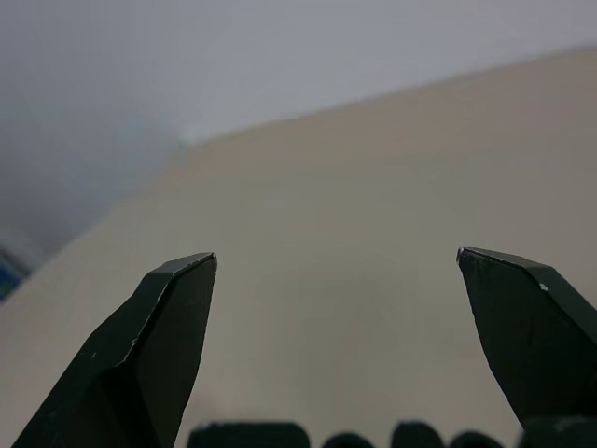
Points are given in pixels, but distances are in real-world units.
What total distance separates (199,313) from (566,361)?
7.5cm

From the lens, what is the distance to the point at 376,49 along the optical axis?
0.54 m

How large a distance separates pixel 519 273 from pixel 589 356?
0.067 ft

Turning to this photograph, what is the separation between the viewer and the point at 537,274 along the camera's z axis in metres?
0.07

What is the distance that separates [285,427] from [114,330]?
1.34 inches

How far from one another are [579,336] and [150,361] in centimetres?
7.3

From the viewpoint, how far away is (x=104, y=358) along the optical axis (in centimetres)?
5.8

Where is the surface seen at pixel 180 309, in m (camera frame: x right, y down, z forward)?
(-0.023, 0.018, 0.076)

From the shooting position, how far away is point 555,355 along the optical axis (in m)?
0.07

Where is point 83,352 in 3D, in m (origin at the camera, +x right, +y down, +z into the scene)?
(-0.035, 0.021, 0.060)

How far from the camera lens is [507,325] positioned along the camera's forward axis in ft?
0.27

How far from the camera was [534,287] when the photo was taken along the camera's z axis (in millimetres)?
72

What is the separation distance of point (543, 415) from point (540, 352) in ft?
0.04

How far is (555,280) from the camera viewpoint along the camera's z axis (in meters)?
0.07

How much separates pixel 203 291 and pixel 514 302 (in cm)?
7.2

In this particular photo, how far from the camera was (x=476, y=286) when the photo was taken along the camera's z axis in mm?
95

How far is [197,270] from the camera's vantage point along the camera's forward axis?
88mm

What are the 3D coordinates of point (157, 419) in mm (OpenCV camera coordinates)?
(-24, 35, 64)
